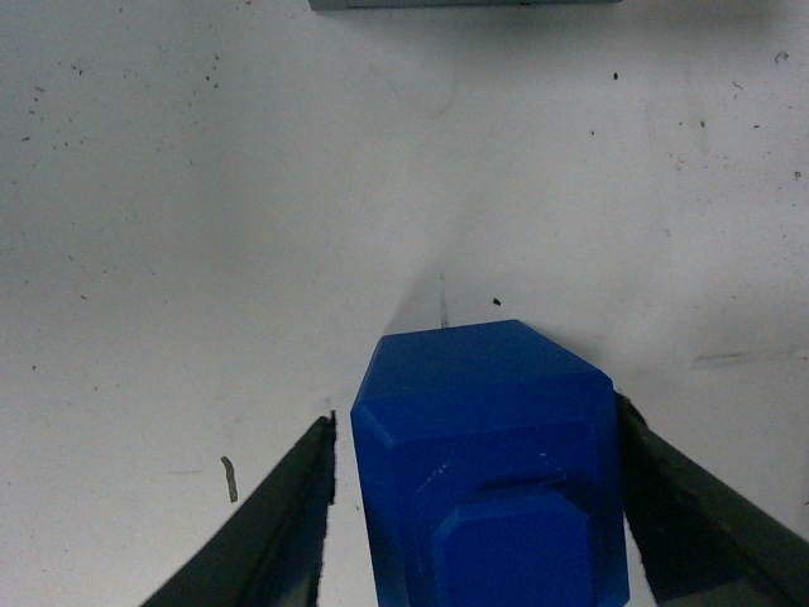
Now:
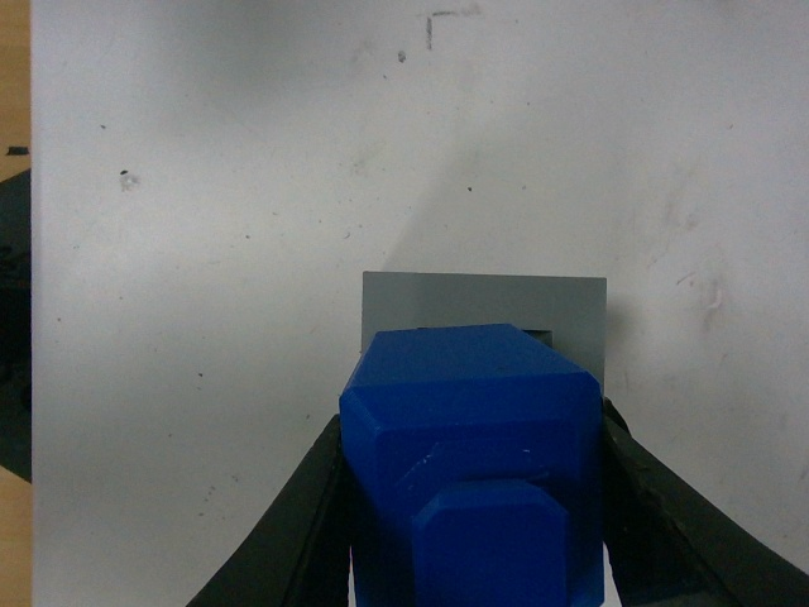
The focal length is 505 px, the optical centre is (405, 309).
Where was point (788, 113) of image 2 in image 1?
out of view
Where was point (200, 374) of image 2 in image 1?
out of view
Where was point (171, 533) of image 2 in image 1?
out of view
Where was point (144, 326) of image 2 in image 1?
out of view
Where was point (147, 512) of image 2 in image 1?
out of view
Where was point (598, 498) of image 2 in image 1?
on the gripper
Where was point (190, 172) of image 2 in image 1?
out of view
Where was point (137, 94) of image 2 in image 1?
out of view
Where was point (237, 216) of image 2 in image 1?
out of view
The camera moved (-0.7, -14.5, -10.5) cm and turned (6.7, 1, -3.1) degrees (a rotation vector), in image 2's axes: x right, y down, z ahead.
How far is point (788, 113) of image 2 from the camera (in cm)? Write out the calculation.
Match in image 1: out of view, so can't triangulate
Depth by eye ≈ 26.9 cm
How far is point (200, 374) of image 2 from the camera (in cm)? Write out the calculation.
Match in image 1: out of view, so can't triangulate
Depth by eye ≈ 26.0 cm
